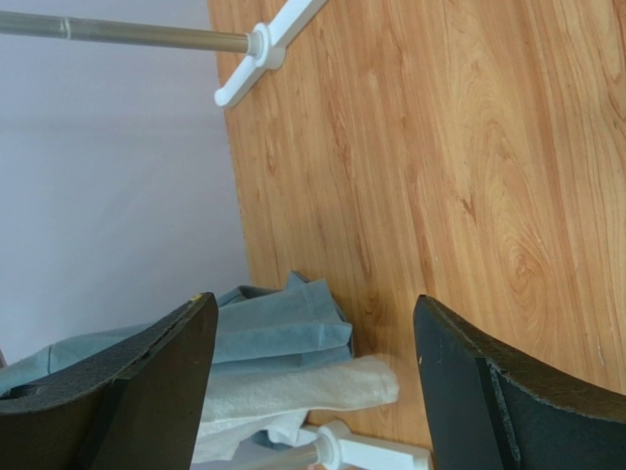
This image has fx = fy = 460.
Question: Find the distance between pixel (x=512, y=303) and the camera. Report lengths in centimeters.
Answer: Estimated at 35.3 centimeters.

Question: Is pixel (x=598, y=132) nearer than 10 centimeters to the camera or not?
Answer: no

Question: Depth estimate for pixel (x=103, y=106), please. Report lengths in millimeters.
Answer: 745 millimeters from the camera.

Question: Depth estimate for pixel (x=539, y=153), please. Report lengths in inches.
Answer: It's roughly 12.7 inches from the lens.

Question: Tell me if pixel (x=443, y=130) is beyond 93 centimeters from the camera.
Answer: no

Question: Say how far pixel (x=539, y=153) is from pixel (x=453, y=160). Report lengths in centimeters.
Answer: My estimate is 8.0 centimeters.

